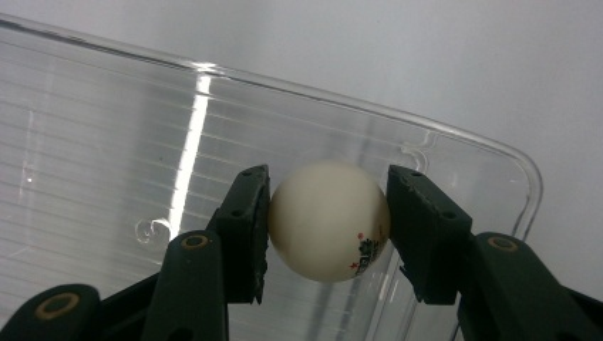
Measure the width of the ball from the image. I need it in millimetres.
Around 33 mm
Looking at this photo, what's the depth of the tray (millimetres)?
Around 164 mm
